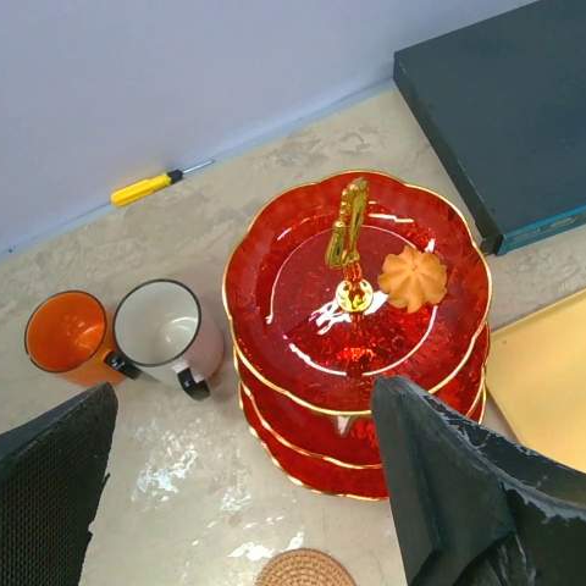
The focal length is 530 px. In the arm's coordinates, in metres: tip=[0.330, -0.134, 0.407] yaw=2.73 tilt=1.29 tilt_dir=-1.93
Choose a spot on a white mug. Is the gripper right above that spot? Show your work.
White mug: at (166, 330)
Going straight down, the gripper lands at: (337, 504)
Offset right in the picture: about -0.168 m
Offset up in the picture: about 0.169 m
Picture right, in the arm's axes = (cos(yaw), sin(yaw)) = (cos(2.73), sin(2.73)) = (-0.916, 0.400)
Picture up, in the arm's axes = (-sin(yaw), cos(yaw)) = (-0.400, -0.916)
Move = offset right * picture right + offset up * picture up = -0.168 * (-0.916, 0.400) + 0.169 * (-0.400, -0.916) = (0.086, -0.222) m
New position = tip + move = (0.330, -0.134) + (0.086, -0.222) = (0.416, -0.356) m
Distance to move = sqrt(0.086^2 + (-0.222)^2) = 0.238 m
Lined up (within 0.02 m)? 0.238 >= 0.02, so no
